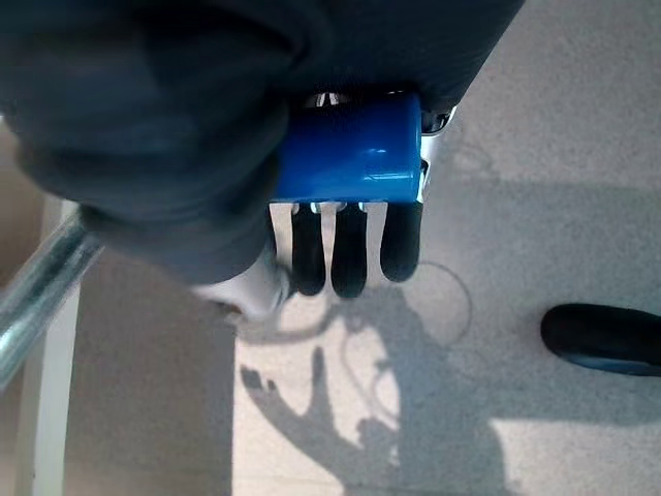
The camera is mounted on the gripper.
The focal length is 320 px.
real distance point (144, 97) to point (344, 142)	48 mm
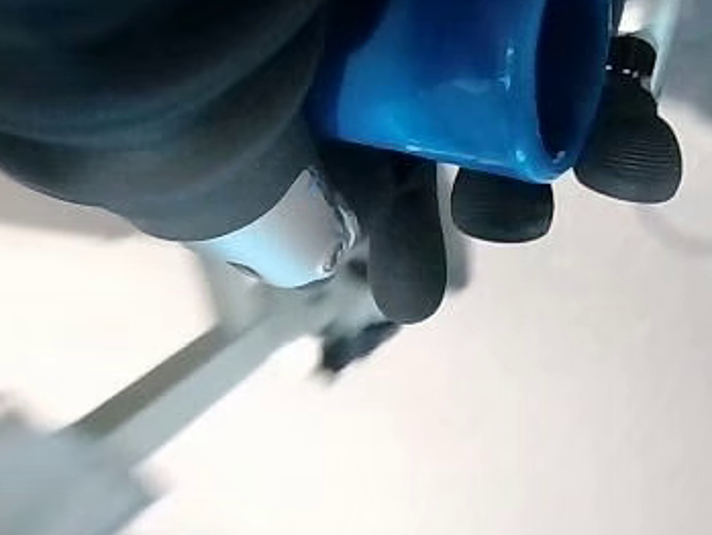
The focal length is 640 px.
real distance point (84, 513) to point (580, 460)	459 mm
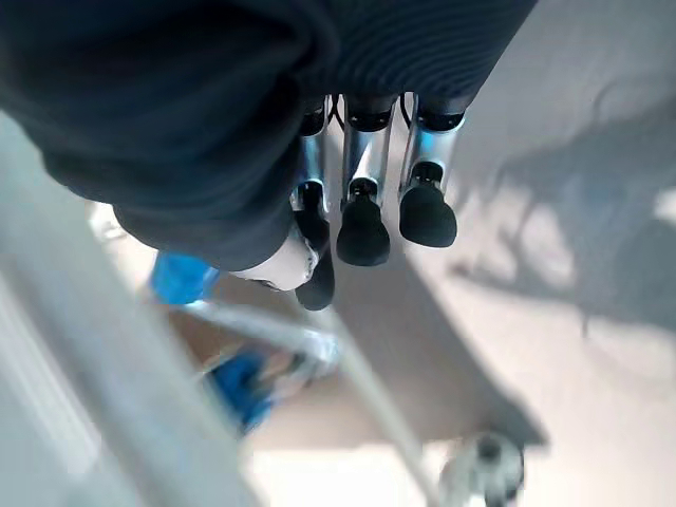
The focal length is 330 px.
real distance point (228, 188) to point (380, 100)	77 mm
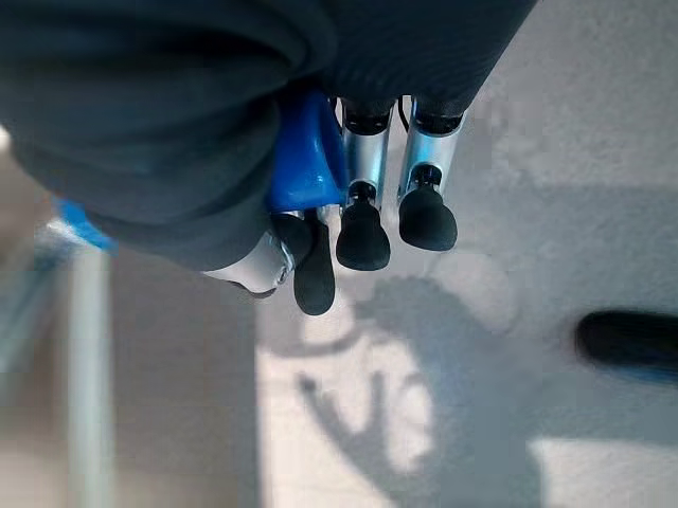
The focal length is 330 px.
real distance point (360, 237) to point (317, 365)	367 mm
